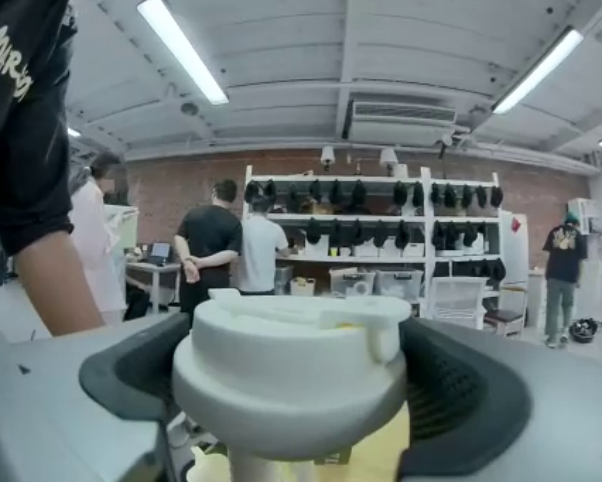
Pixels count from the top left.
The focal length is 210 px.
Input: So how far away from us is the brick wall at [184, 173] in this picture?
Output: 3.21m
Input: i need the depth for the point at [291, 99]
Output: 2.37m
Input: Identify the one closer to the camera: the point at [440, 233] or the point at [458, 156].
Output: the point at [440, 233]
